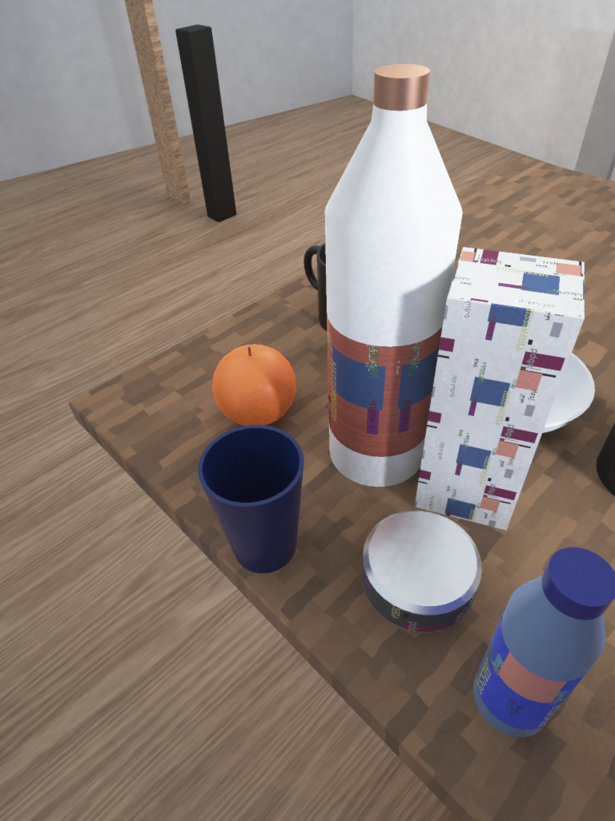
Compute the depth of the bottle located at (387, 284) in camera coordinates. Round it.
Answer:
Somewhere near 35 cm.
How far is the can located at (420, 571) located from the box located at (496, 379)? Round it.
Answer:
Somewhere around 14 cm.
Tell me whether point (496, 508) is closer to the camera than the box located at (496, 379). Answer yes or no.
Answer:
No
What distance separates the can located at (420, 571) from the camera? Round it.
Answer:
Somewhere near 39 cm.
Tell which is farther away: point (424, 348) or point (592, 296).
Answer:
Looks like point (592, 296).
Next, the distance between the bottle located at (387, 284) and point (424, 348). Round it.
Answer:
About 6 cm.
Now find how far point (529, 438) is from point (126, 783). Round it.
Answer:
That's roughly 98 cm.
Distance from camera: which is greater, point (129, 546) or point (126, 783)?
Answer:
point (129, 546)
